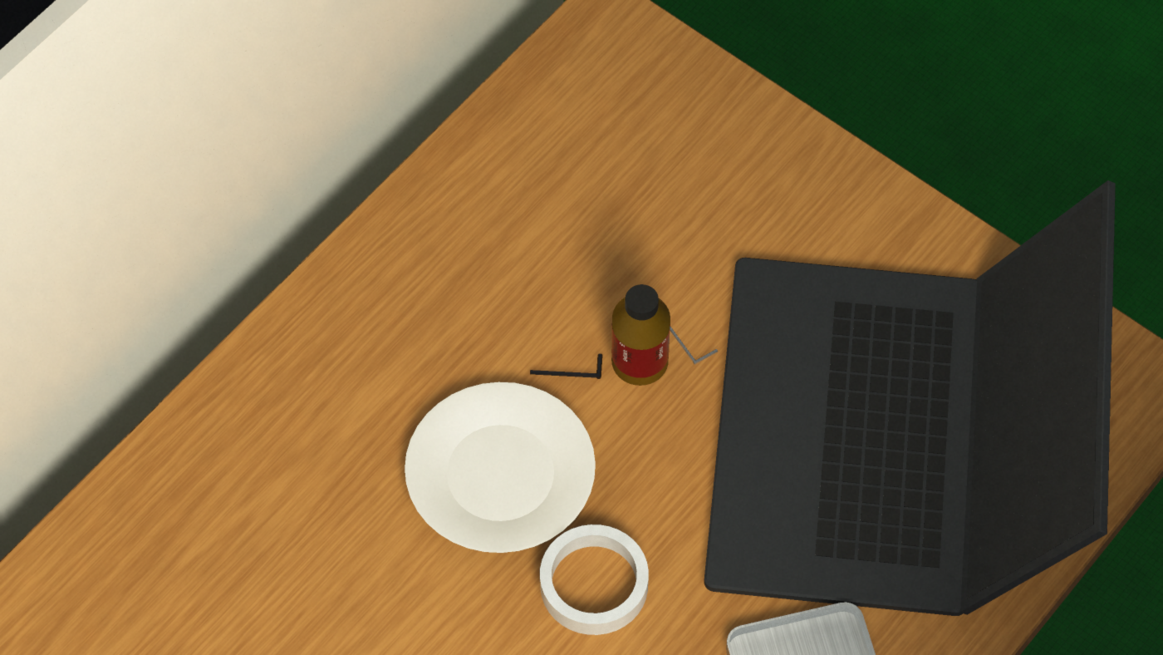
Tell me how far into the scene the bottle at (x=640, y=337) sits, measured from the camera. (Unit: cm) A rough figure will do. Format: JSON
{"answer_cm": 257}

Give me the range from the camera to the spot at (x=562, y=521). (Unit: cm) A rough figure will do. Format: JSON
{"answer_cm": 256}

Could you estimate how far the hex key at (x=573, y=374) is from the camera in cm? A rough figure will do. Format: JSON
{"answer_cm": 264}

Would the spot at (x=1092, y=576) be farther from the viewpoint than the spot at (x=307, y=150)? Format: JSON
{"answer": true}

